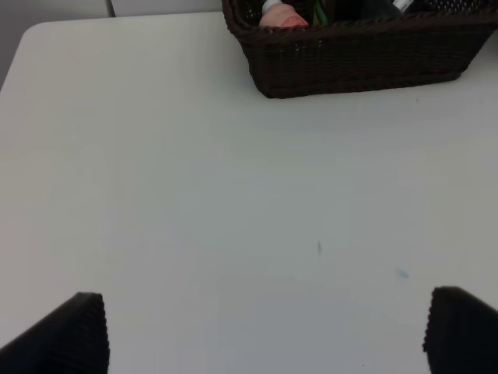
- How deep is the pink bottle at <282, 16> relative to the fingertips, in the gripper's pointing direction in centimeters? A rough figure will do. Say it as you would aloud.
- forty-two centimetres
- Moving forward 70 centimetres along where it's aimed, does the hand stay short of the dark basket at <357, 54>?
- no
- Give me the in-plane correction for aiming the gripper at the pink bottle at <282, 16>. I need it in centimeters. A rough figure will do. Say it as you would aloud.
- right three centimetres, then up five centimetres
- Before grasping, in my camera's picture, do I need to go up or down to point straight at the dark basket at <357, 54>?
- up
